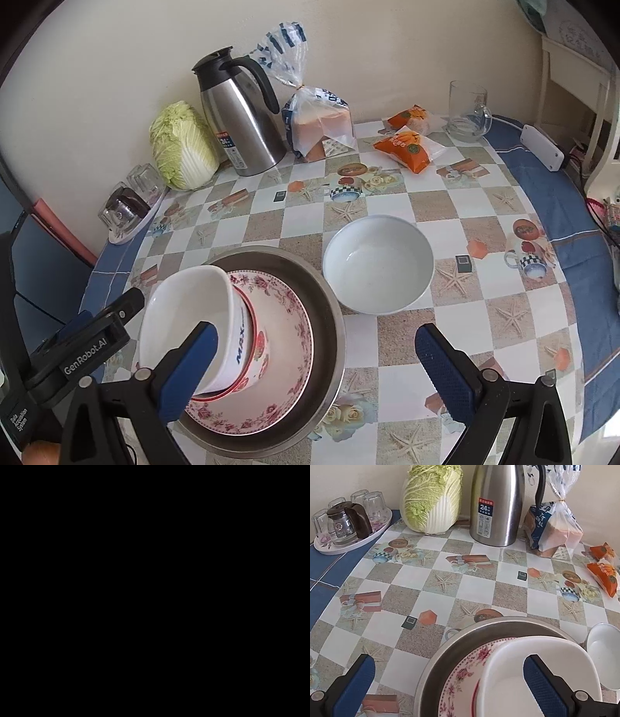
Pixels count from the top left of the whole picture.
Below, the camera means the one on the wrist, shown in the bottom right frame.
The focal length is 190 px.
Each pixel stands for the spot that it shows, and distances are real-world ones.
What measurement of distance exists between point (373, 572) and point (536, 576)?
1.145 feet

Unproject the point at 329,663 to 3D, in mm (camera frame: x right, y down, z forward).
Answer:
(-218, 114, 231)

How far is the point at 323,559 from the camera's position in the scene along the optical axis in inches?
15.93

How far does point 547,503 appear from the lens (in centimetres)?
37.4

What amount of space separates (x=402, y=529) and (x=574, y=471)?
17.92 inches

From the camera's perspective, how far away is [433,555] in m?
0.412

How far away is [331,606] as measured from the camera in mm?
304

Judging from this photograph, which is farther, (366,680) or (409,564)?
(409,564)

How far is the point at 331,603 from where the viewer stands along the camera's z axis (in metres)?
0.309

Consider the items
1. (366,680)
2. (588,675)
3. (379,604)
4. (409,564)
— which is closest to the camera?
(366,680)

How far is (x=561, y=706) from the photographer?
0.211 ft

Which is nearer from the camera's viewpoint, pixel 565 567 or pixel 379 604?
pixel 379 604

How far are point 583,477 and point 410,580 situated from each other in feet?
1.737

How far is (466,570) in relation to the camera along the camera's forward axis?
38.1 cm

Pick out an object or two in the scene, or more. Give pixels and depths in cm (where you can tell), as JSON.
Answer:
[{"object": "round white bowl", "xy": [609, 657]}, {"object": "pink floral ceramic plate", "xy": [461, 688], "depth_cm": 19.4}, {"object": "wide stainless-steel basin", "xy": [449, 657], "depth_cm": 20.4}, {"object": "squarish white bowl", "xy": [514, 697]}]

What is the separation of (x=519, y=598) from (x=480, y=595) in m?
0.073

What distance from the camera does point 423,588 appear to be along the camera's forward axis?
345 millimetres

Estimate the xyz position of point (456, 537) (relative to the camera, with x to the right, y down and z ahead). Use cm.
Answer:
(-2.0, -13.5, 46.6)
